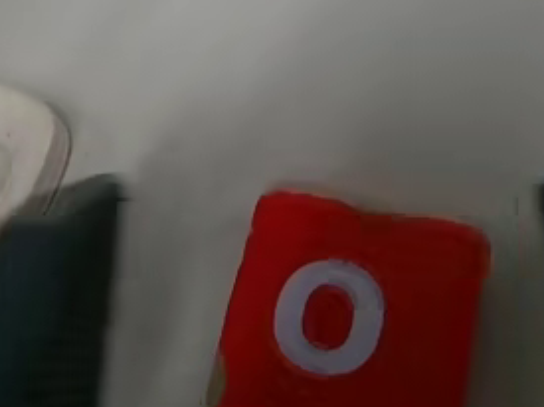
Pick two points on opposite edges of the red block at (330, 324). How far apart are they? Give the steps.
Actual size: about 2.9 cm
Opposite edges: (230, 304), (470, 353)
Apparent size = sqrt((470 - 230)^2 + (353 - 304)^2) = 245 px
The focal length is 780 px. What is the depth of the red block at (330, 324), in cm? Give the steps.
Distance = focal length * actual size / apparent size = 780 * 2.9 / 245 = 9.2 cm
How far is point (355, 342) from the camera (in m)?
0.093
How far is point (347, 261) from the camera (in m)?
0.097
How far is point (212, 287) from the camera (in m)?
0.107
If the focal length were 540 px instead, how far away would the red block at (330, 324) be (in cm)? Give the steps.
Distance = focal length * actual size / apparent size = 540 * 2.9 / 245 = 6.4 cm
